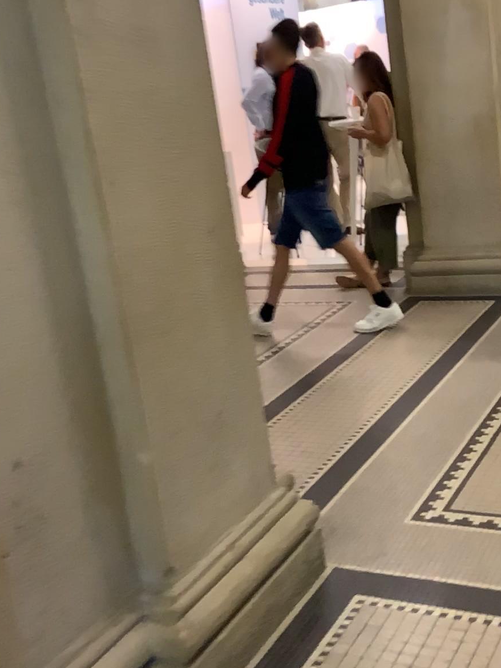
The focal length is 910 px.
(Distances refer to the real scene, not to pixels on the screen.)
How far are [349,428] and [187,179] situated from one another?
69.0 inches

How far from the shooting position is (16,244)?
6.38 feet

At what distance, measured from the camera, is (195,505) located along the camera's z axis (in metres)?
2.38

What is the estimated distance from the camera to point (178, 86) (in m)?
2.29

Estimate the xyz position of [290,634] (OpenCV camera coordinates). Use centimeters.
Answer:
(11, 80, 249)

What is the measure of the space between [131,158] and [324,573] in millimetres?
1375

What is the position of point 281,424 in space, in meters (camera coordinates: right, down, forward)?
(0.13, 0.39, 3.94)

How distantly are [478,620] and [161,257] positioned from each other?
1.25m

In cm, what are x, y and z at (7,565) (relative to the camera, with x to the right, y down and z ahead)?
(-50, 48, 194)

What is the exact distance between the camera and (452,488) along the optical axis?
10.3 feet

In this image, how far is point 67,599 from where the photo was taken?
2.10 meters

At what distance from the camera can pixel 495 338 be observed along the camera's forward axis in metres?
4.70

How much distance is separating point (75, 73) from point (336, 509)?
1.78 m

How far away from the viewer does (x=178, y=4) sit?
227cm

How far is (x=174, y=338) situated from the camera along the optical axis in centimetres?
229

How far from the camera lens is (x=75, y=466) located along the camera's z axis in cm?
212
